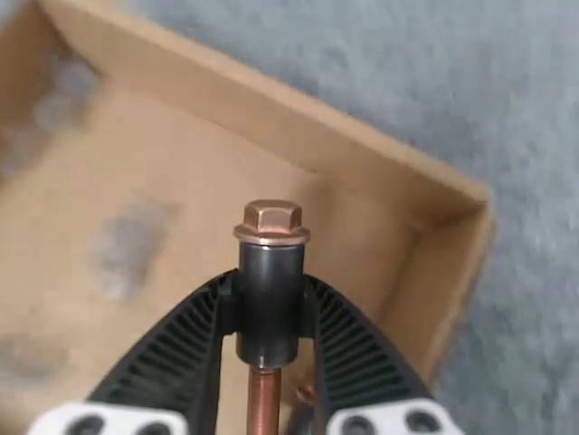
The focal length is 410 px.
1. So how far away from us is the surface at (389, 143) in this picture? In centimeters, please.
About 14.4cm from the camera.
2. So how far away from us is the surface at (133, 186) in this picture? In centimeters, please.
About 18.2cm from the camera.
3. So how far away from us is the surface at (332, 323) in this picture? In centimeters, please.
About 10.4cm from the camera.
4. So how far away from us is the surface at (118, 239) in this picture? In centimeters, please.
About 17.7cm from the camera.
